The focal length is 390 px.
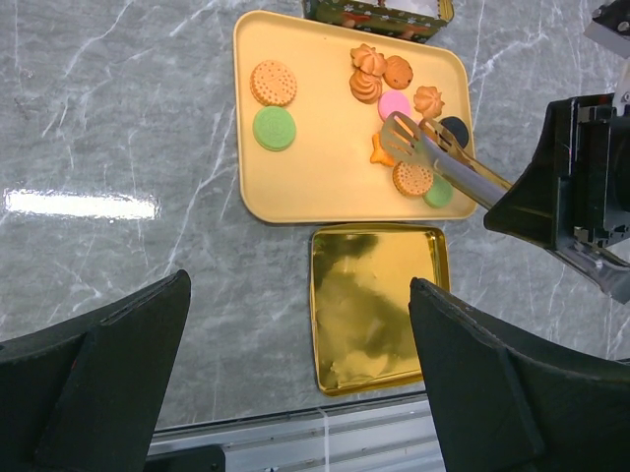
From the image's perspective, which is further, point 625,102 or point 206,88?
point 206,88

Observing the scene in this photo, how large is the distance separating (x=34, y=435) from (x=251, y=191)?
325 millimetres

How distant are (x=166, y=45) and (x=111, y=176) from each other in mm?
138

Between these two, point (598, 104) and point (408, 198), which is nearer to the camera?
point (598, 104)

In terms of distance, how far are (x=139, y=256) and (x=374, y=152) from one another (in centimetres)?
26.9

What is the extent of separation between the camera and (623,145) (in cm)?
22.9

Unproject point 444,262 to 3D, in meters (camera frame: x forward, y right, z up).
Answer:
(0.461, 0.157, -0.028)

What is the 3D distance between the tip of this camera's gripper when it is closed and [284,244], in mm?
247

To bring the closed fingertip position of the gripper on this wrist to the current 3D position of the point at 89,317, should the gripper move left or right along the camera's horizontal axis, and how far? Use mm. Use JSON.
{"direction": "left", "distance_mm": 52}

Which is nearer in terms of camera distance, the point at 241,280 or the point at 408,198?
the point at 241,280

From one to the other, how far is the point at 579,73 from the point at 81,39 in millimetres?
711

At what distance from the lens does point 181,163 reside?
361 mm

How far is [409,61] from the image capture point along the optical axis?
47.8 cm

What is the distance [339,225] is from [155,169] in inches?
7.39

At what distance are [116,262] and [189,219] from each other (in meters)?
0.072

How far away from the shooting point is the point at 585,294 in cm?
58.1

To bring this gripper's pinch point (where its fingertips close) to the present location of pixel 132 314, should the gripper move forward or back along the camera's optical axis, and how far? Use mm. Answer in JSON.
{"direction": "back", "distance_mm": 46}

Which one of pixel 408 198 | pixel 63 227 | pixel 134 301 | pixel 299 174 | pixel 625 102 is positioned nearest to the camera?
pixel 134 301

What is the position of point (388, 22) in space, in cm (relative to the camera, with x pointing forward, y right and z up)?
(43.0, 8.4, 24.4)

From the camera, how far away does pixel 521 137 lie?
0.554 meters

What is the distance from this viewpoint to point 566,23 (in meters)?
0.625

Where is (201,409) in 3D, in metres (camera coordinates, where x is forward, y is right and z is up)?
(0.350, -0.103, -0.157)

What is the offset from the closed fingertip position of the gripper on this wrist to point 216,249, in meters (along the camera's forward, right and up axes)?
(0.218, -0.087, 0.007)

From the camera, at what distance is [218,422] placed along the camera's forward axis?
354mm

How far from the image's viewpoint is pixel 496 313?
504mm

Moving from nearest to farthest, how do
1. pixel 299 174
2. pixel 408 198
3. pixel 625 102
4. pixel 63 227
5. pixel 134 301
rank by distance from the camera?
pixel 134 301
pixel 625 102
pixel 63 227
pixel 299 174
pixel 408 198

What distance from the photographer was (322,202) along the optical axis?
0.412m
